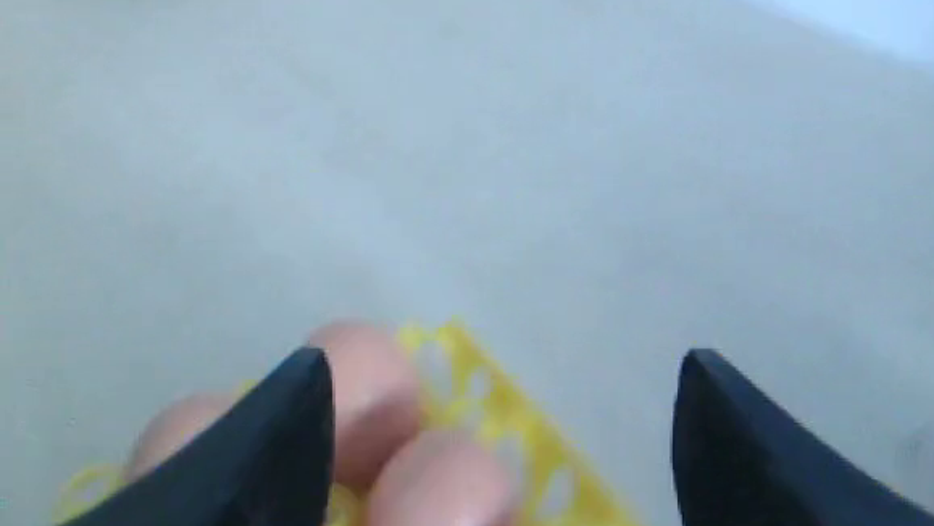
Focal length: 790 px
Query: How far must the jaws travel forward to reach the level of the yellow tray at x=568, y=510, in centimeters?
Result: Roughly 11.3 centimeters.
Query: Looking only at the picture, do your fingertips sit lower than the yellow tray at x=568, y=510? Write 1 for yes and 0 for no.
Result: 0.
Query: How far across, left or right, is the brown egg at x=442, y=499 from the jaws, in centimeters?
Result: Probably 1.8 centimeters left.
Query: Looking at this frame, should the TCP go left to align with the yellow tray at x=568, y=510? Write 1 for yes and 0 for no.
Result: 0
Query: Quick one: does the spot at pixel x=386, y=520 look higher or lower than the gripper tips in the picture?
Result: In the picture, the spot at pixel x=386, y=520 appears lower than the gripper tips.
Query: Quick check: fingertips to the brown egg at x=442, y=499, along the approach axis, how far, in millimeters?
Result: 68 millimeters ahead.
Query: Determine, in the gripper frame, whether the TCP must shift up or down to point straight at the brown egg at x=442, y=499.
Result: Move down.
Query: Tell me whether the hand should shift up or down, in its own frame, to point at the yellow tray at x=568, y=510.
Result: It's down in the gripper's frame.
